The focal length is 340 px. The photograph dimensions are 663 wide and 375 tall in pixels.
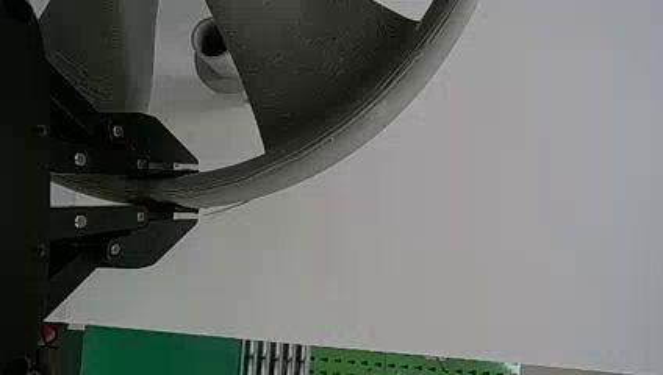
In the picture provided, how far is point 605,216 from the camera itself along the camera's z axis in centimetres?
37.2

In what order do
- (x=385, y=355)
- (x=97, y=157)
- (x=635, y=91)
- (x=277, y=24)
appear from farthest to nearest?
(x=385, y=355) > (x=635, y=91) > (x=277, y=24) > (x=97, y=157)

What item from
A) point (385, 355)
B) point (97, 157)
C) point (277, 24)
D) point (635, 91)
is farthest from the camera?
point (385, 355)

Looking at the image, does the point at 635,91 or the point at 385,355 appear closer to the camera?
the point at 635,91

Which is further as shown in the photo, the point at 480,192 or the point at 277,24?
the point at 480,192

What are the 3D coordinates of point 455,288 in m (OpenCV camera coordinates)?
(0.137, 0.110, 0.377)

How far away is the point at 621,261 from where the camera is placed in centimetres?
37.1

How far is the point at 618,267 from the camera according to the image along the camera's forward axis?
37.1 centimetres

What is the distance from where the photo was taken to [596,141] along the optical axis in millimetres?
373

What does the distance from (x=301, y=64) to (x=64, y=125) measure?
0.287 feet

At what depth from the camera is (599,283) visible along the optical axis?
0.37 m

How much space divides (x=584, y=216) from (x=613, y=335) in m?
0.14

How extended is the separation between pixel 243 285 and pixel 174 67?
0.26 metres

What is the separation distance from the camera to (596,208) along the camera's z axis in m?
0.37

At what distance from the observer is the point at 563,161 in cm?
37.4

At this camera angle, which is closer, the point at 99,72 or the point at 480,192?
the point at 99,72

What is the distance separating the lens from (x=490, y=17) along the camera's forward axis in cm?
37.8

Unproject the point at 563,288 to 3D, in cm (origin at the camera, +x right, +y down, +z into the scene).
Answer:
(25.7, 10.9, 37.3)

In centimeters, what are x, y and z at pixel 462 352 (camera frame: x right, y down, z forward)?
(14.5, 18.2, 37.7)

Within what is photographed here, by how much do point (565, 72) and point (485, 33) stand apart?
9.9 cm

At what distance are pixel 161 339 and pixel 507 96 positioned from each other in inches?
25.07

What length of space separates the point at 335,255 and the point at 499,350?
21.3 cm

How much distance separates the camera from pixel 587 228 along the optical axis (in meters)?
0.37
